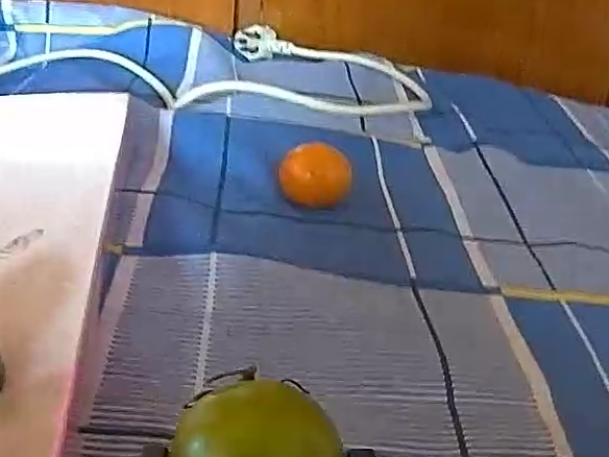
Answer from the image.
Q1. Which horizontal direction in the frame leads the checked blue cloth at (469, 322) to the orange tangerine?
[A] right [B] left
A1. B

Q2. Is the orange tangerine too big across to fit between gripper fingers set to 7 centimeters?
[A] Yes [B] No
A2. B

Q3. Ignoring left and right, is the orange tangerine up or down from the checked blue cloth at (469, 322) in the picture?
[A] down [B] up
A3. B

